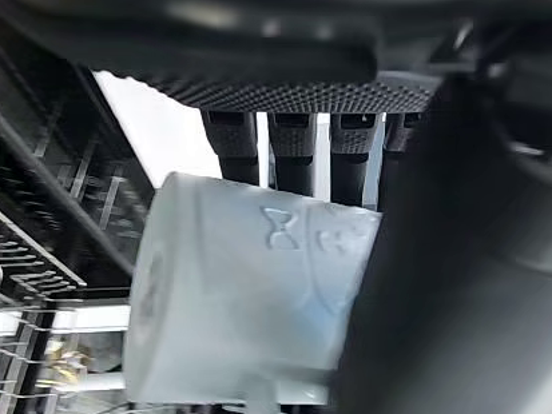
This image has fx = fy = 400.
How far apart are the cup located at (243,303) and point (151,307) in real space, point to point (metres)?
0.023 metres.
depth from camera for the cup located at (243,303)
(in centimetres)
9.8 centimetres.
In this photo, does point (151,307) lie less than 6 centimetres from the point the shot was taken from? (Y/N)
N.
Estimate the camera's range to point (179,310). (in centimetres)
9.4 centimetres.
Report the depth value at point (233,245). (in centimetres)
10.3 centimetres.
